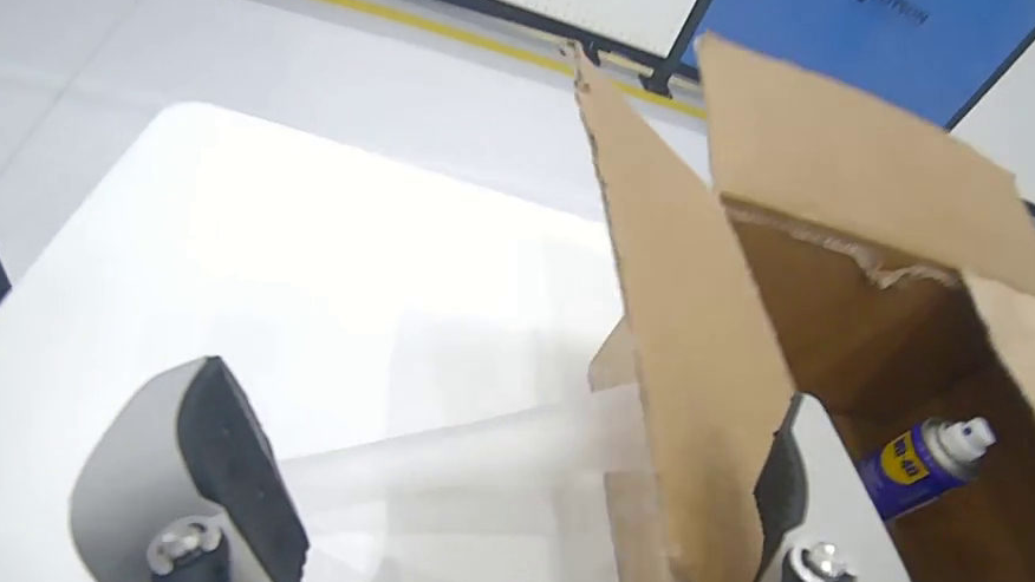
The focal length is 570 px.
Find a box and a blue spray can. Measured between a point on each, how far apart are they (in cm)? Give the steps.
Box: at (878, 162), depth ≈ 35.2 cm
Blue spray can: at (925, 458), depth ≈ 33.2 cm
Offset in the image plane ≈ 18.7 cm
Depth offset = 35.2 - 33.2 = 2.0 cm
Distance = √(offset in the image plane² + depth offset²) = √(18.7² + 2.0²) = 18.8 cm
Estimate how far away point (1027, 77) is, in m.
2.264
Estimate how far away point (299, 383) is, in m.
0.341
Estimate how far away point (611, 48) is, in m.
2.183
